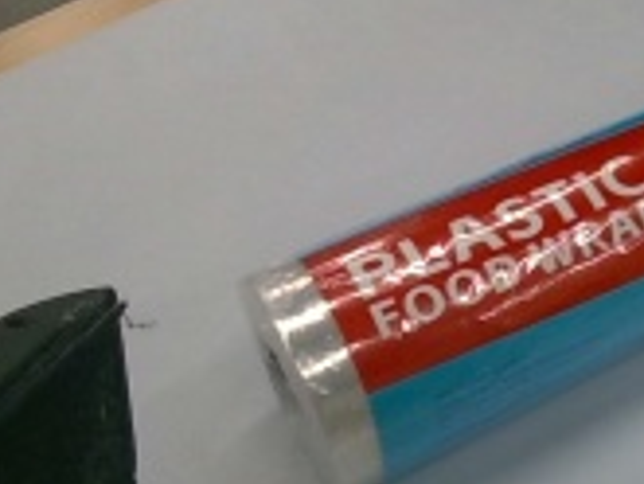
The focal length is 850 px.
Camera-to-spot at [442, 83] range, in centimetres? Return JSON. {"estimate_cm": 36.6}
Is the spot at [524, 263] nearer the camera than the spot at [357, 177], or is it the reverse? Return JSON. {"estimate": "spot at [524, 263]"}
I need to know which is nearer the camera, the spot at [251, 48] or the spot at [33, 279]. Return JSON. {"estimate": "spot at [33, 279]"}
